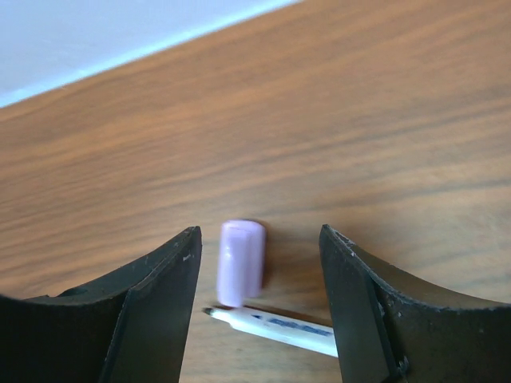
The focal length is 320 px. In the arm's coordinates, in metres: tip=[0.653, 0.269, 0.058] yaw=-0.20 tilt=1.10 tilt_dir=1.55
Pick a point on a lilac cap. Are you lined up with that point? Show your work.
Lilac cap: pixel (242, 237)
Going straight down, the gripper lands at: (276, 237)
Gap right in the image ~ -0.014 m
Gap up in the image ~ -0.001 m
Image right, in the arm's axes = (cos(yaw), sin(yaw)) = (cos(-0.20), sin(-0.20)) = (0.980, -0.199)
Image up, in the arm's axes = (-sin(yaw), cos(yaw)) = (0.199, 0.980)
Move = gap right * image right + gap up * image up = -0.014 * (0.980, -0.199) + (-0.001) * (0.199, 0.980) = (-0.014, 0.002) m
Goal = tip + move = (0.653, 0.269) + (-0.014, 0.002) = (0.639, 0.271) m
Distance to move = sqrt((-0.014)**2 + 0.002**2) = 0.014 m
Lined up (within 0.02 m)? 0.014 < 0.02, so yes
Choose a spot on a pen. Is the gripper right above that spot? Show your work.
Pen: pixel (313, 337)
Going straight down, the gripper lands at: (276, 237)
Gap right in the image ~ 0.020 m
Gap up in the image ~ -0.050 m
Image right, in the arm's axes = (cos(yaw), sin(yaw)) = (cos(-0.20), sin(-0.20)) = (0.980, -0.199)
Image up, in the arm's axes = (-sin(yaw), cos(yaw)) = (0.199, 0.980)
Move = gap right * image right + gap up * image up = 0.020 * (0.980, -0.199) + (-0.050) * (0.199, 0.980) = (0.010, -0.053) m
Goal = tip + move = (0.653, 0.269) + (0.010, -0.053) = (0.663, 0.216) m
Distance to move = sqrt(0.010**2 + (-0.053)**2) = 0.054 m
Lined up (within 0.02 m)? 0.054 >= 0.02, so no
